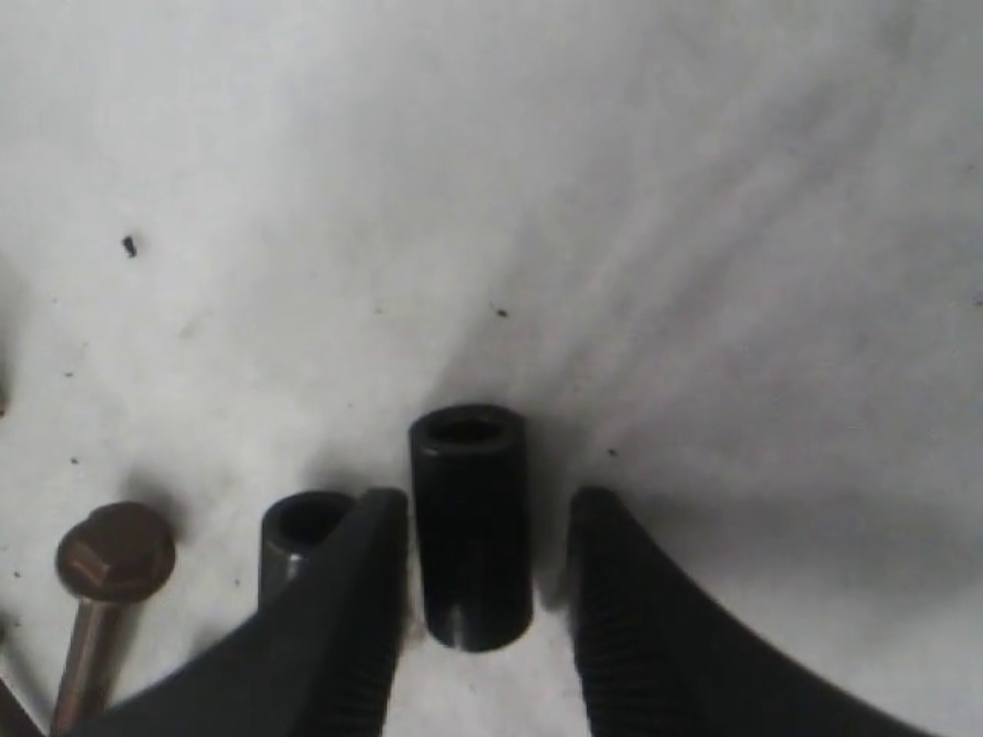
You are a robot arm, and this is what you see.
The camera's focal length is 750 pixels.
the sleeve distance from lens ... 4.5 inches
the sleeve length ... 1.5 inches
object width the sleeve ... 0.7 inches
